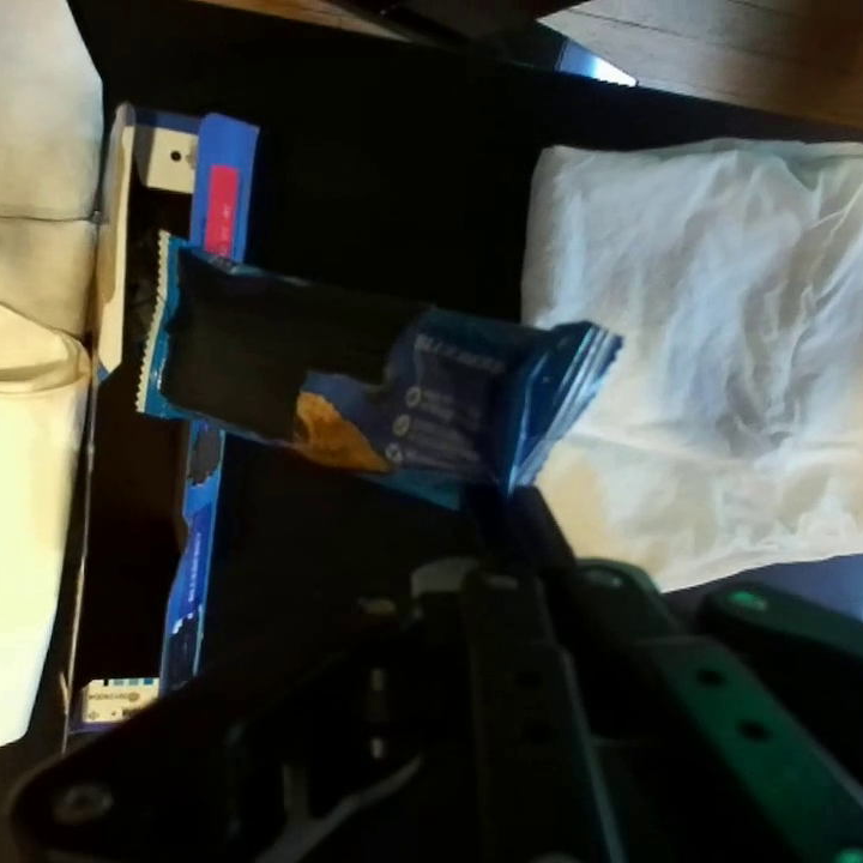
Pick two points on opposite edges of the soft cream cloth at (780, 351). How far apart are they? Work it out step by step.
Physical size ≈ 24.5 cm
Opposite edges: (780, 143), (780, 561)
Apparent size = 561 − 143 = 418 px
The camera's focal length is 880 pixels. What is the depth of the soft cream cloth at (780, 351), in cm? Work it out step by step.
Distance from the camera = focal length × physical size ÷ apparent size = 880 × 24.5 ÷ 418 = 51.6 cm
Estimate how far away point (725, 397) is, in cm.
51.6
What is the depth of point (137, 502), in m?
0.259
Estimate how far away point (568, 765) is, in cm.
8.3
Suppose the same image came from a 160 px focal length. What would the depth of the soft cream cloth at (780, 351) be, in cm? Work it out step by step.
Distance from the camera = focal length × physical size ÷ apparent size = 160 × 24.5 ÷ 418 = 9.4 cm
